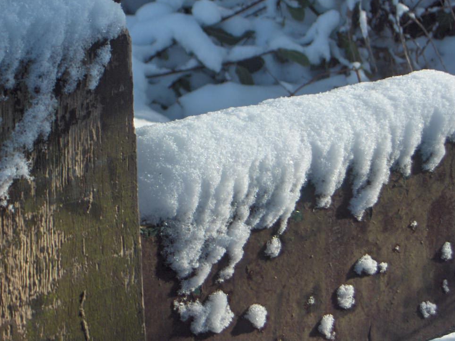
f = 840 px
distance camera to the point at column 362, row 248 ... 584 millimetres
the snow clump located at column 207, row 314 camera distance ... 532 millimetres
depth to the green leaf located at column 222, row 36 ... 941 millimetres
